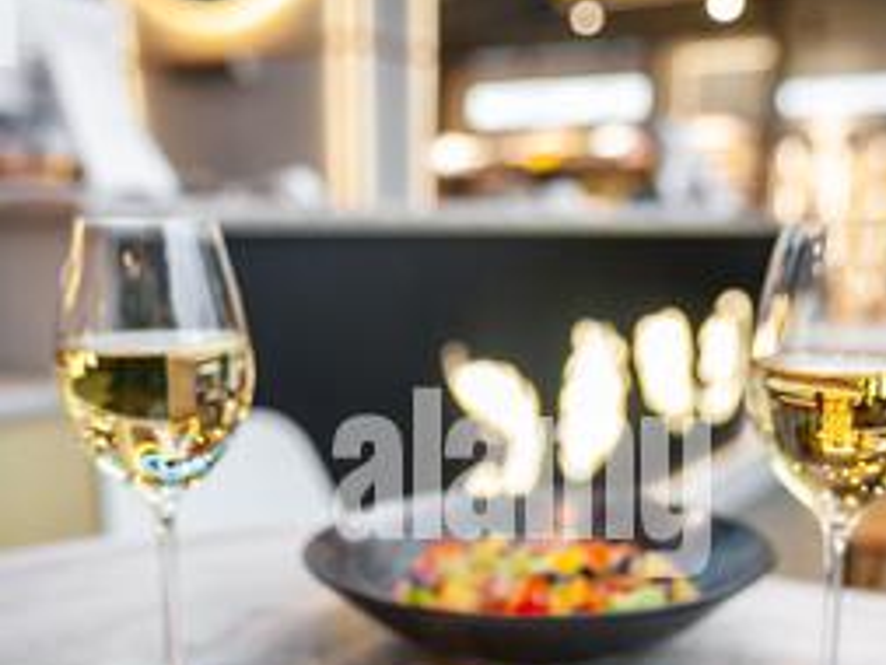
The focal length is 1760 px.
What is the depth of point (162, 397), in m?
0.771
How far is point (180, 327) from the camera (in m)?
0.780
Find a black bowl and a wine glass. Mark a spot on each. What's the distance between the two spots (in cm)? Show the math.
Black bowl: at (530, 631), depth: about 78.8 cm
Wine glass: at (849, 411), depth: about 74.4 cm
Difference in the image plane: about 16.5 cm
Depth difference = 78.8 - 74.4 = 4.4 cm
Total distance = sqrt(difference in the image plane^2 + depth difference^2) = sqrt(16.5^2 + 4.4^2) = 17.1 cm
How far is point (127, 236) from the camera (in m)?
0.774
